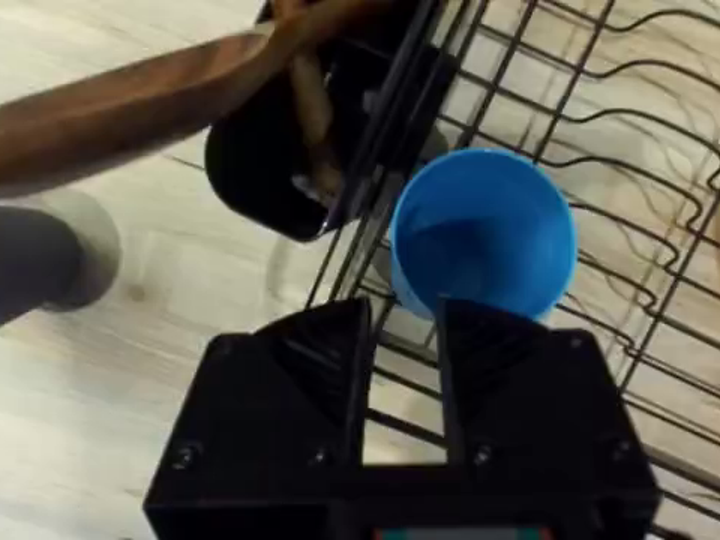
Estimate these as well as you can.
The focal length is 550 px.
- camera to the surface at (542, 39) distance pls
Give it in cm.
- That's 31.7 cm.
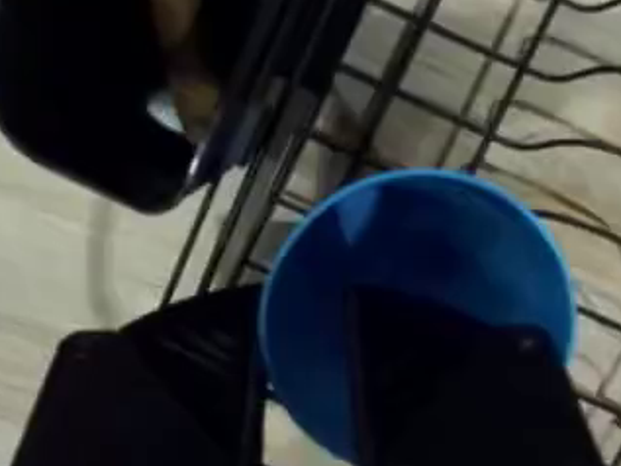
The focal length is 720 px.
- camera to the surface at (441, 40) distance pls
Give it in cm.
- That's 28.1 cm.
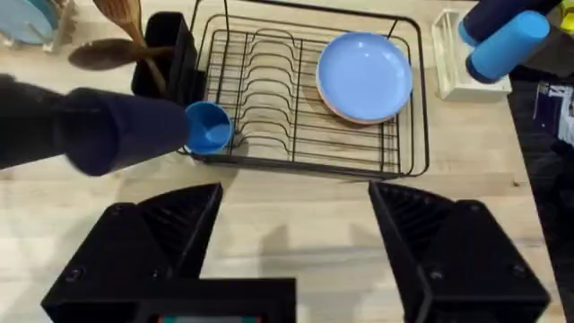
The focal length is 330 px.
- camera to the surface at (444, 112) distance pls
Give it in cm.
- That's 64.9 cm.
